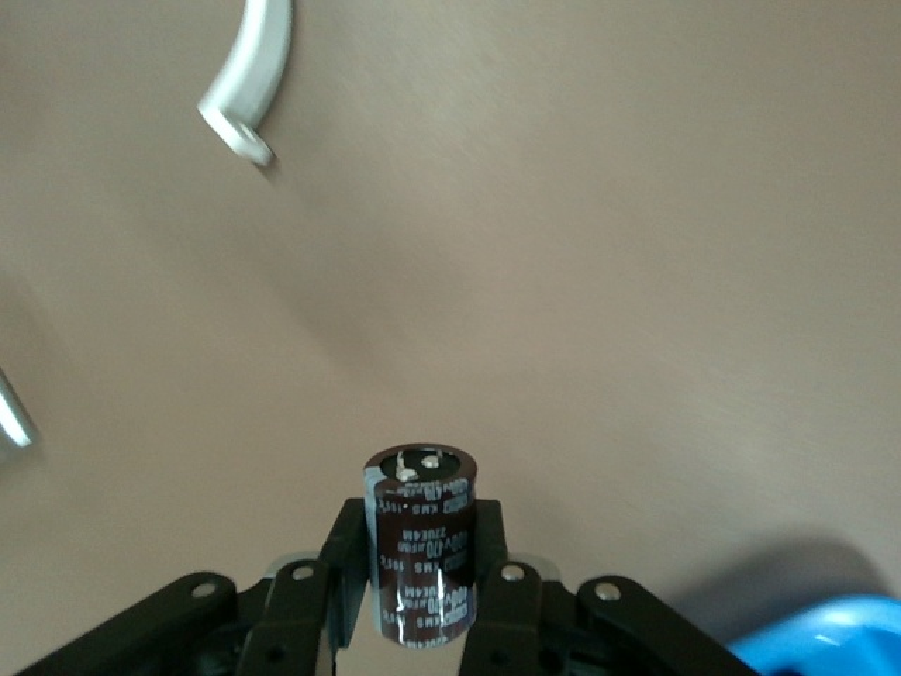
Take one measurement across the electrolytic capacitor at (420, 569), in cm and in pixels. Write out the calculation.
Physical size: about 5.4 cm
Edges: (420, 444), (420, 647)
Size in pixels = 647 - 444 = 203 px
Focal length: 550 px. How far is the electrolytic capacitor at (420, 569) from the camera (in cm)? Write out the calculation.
Depth = focal length * physical size / size in pixels = 550 * 5.4 / 203 = 14.6 cm
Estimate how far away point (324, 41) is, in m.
0.26
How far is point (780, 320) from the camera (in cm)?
25.1
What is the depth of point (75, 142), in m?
0.28
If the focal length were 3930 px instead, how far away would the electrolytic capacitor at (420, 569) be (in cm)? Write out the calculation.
Depth = focal length * physical size / size in pixels = 3930 * 5.4 / 203 = 104.5 cm
